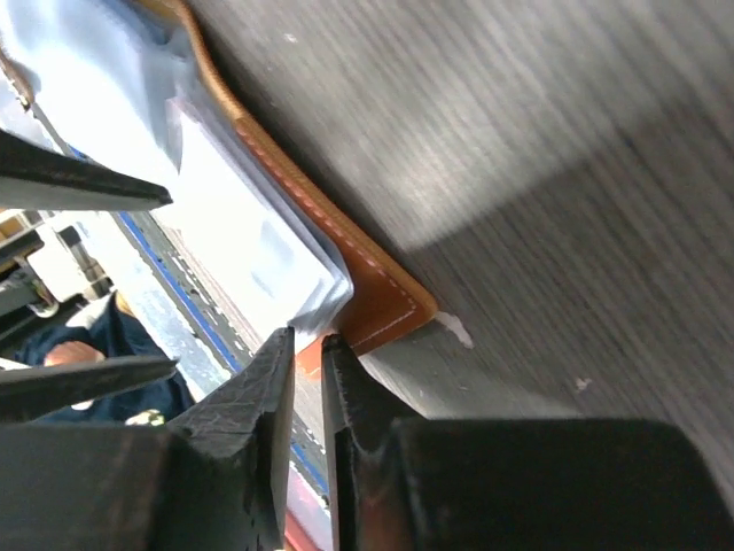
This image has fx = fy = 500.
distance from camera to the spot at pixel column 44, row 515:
2.8 cm
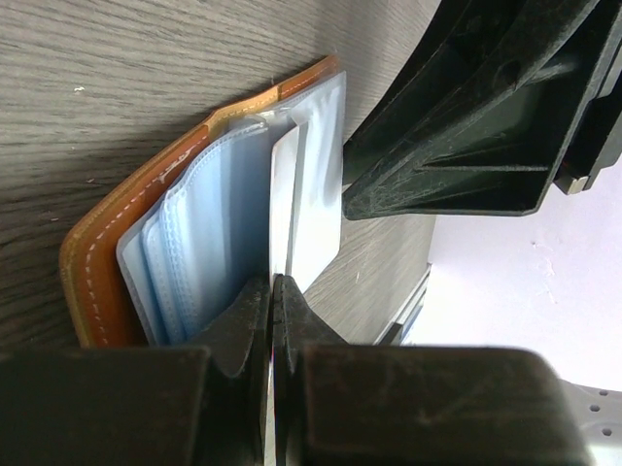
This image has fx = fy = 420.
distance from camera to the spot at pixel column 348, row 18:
19.5 cm
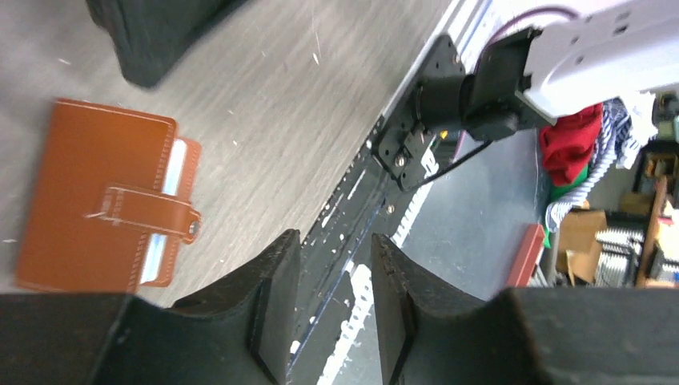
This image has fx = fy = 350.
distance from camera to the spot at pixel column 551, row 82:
26.8 cm
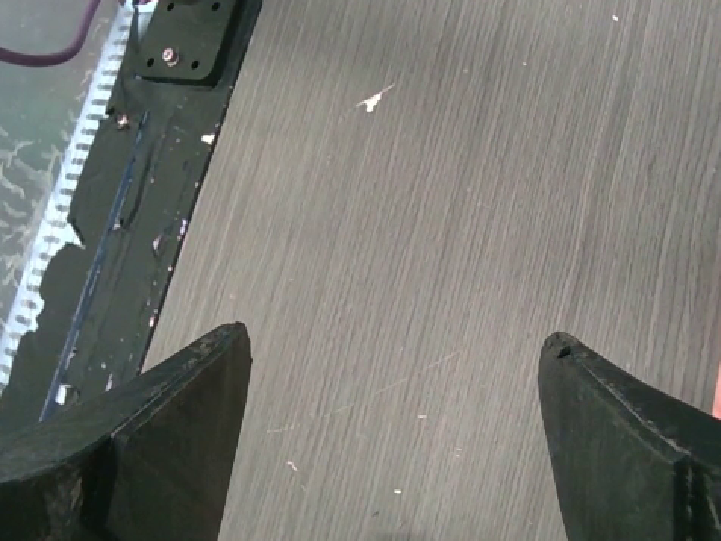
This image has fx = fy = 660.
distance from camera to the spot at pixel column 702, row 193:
26.0 cm
